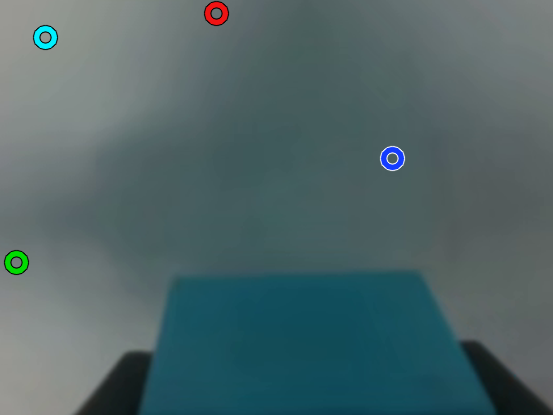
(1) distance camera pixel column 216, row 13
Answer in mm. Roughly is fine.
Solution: The z-distance from the camera to pixel column 216, row 13 is 175 mm.
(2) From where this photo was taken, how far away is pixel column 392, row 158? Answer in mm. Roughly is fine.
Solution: Seen from the camera, pixel column 392, row 158 lies at a depth of 185 mm.
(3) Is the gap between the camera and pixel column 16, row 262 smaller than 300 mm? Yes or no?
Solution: Yes.
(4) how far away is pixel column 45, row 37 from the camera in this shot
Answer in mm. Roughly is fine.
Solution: Pixel column 45, row 37 is at a depth of 174 mm.
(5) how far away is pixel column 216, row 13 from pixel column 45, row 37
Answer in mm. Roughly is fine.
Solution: Between pixel column 45, row 37 and pixel column 216, row 13, the distance is 38 mm.
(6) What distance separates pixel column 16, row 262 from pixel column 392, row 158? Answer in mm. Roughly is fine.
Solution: The segment joining pixel column 16, row 262 and pixel column 392, row 158 has a length of 90 mm.
